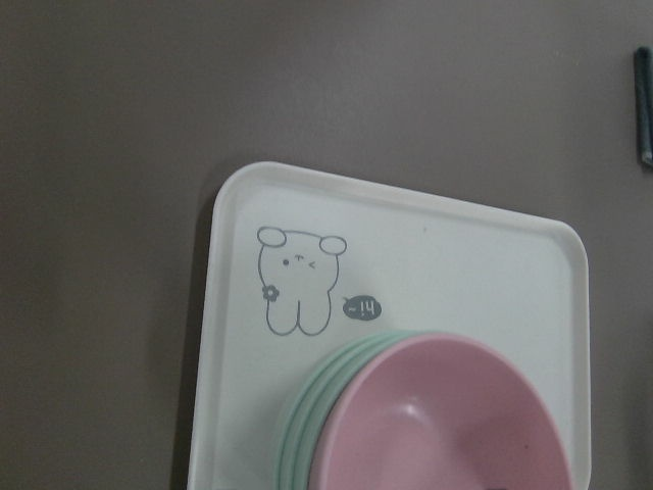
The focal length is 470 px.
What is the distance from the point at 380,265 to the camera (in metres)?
0.318

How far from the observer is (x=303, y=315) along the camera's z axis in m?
0.290

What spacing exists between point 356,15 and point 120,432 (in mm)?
300

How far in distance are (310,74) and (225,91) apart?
0.060 m

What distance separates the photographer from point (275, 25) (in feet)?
1.001

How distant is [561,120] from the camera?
415mm

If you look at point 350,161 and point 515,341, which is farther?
point 515,341

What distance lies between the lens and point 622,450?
403 mm

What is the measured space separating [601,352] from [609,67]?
0.270m

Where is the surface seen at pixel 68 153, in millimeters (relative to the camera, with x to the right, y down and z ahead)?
(-134, -49, 246)

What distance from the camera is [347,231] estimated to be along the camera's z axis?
0.310 meters

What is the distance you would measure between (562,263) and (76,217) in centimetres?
35.8

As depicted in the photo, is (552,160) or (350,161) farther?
(552,160)

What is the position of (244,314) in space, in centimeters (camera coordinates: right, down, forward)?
(-4.8, 3.9, 27.4)

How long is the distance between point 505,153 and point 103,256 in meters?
0.303

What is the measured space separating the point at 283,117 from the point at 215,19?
0.070m

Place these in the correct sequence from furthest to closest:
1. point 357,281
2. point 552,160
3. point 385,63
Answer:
point 552,160 → point 385,63 → point 357,281

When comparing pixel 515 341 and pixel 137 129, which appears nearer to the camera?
pixel 137 129

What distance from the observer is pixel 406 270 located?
326mm

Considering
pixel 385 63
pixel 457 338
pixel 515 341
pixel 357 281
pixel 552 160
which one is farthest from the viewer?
pixel 552 160

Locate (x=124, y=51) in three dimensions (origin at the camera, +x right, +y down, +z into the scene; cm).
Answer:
(-11.2, -10.9, 26.3)

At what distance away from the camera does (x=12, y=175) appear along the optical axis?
234 millimetres

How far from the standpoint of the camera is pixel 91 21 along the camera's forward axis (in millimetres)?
257
